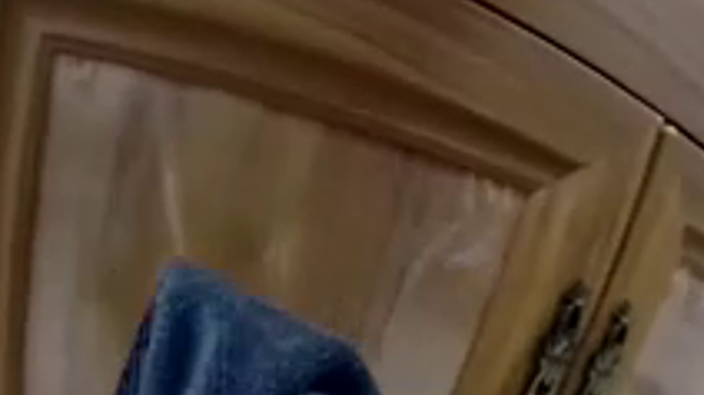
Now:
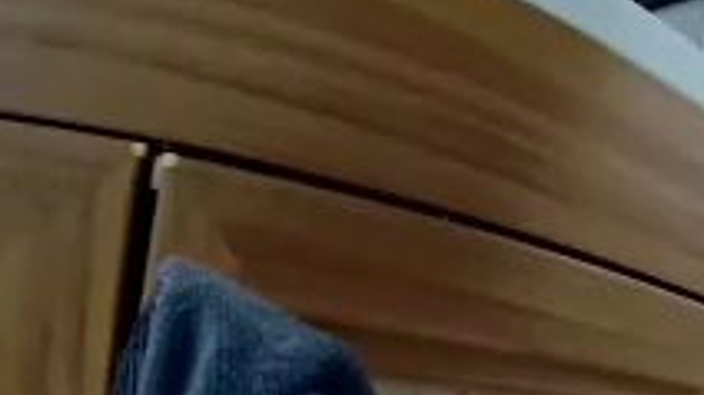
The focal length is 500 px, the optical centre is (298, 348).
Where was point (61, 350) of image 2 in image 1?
[596, 228]
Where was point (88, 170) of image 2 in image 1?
[633, 125]
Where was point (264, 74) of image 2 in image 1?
[700, 91]
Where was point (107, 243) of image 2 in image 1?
[632, 169]
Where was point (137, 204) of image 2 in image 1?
[647, 150]
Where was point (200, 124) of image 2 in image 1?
[676, 112]
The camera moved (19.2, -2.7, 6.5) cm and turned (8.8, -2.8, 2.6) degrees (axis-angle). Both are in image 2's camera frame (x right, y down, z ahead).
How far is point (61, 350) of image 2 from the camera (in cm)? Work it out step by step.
In image 1: (596, 228)
Lens distortion: too large to triangulate
Depth ~ 12.2 cm
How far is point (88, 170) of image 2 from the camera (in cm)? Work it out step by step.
In image 1: (633, 125)
Lens distortion: too large to triangulate
Depth ~ 11.3 cm
